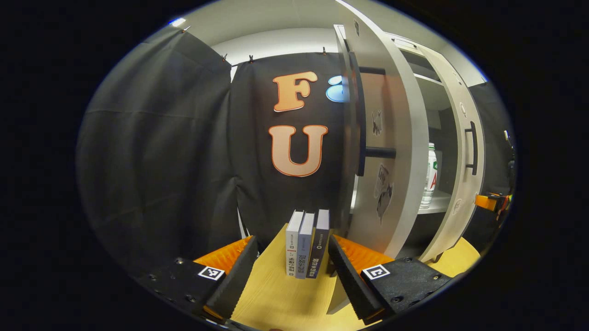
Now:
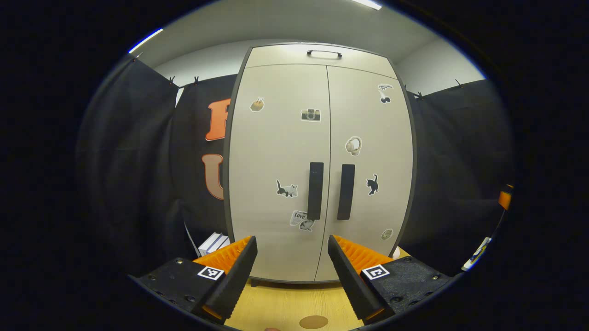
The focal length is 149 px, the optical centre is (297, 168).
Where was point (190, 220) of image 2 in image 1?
[246, 201]
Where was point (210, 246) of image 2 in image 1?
[296, 226]
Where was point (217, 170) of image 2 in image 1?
[289, 142]
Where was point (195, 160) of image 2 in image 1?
[257, 133]
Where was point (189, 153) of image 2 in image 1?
[249, 127]
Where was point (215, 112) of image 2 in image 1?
[282, 85]
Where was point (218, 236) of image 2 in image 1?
[300, 214]
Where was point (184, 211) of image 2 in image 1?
[239, 191]
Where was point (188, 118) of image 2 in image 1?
[249, 92]
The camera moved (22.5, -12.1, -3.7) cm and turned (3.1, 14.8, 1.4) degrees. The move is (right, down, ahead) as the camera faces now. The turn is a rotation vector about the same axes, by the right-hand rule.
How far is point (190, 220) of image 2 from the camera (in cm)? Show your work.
Same point in image 1: (246, 201)
Lens distortion: too large to triangulate
Depth by eye: about 79.9 cm
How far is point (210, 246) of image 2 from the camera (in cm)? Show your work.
Same point in image 1: (296, 226)
Lens distortion: too large to triangulate
Depth by eye: about 40.0 cm
